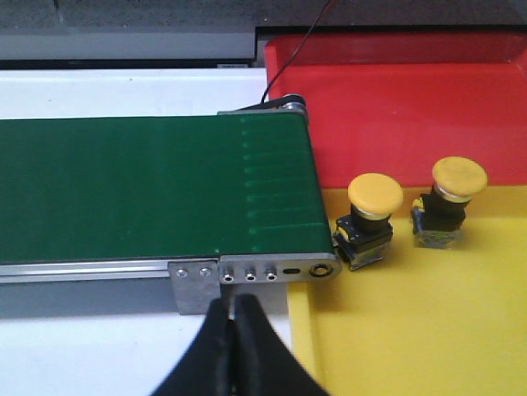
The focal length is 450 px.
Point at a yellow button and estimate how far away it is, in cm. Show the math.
Position in the image: (375, 194)
Endpoints: (348, 194), (402, 194)
Size in pixels = 402 − 348 = 54 px
True size ≈ 3.6 cm
Distance from the camera = focal length × true size ÷ size in pixels = 450 × 3.6 ÷ 54 = 30.0 cm
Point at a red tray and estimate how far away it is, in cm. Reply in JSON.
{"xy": [400, 101], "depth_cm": 51.0}
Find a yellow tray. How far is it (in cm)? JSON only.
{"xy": [414, 337], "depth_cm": 32.5}
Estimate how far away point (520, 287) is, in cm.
35.0
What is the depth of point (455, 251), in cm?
37.5
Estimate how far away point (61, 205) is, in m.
0.324
